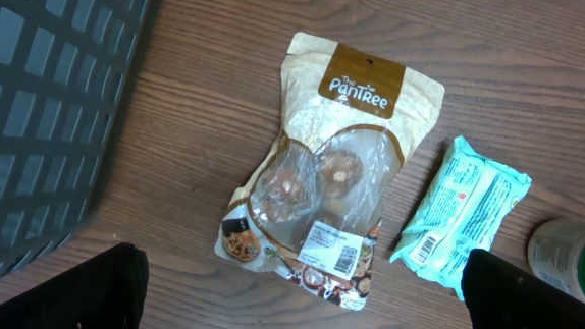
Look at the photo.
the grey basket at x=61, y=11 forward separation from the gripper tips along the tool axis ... 134 mm
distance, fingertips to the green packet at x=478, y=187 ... 247 mm
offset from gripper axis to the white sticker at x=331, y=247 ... 26 mm to the right; 126 mm down
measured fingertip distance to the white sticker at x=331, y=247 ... 192 mm
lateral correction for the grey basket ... Left
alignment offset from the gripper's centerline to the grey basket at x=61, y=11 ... 138 mm to the left; 59 mm up
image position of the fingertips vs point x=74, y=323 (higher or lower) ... Higher
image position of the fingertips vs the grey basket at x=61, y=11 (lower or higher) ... Lower
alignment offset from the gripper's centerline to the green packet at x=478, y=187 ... 155 mm to the right; 87 mm down
